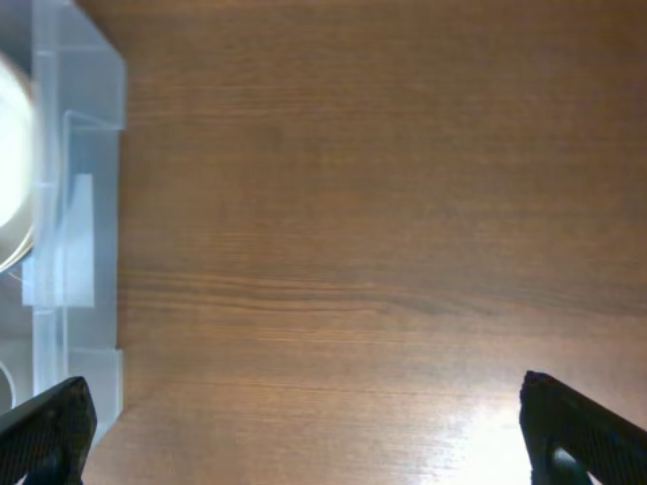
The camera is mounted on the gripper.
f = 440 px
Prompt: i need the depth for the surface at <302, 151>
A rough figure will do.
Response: 39 cm

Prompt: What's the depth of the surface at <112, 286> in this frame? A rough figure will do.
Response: 39 cm

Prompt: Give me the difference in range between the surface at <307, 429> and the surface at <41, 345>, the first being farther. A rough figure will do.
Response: 13 cm

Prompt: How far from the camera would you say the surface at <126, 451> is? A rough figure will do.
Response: 40 cm

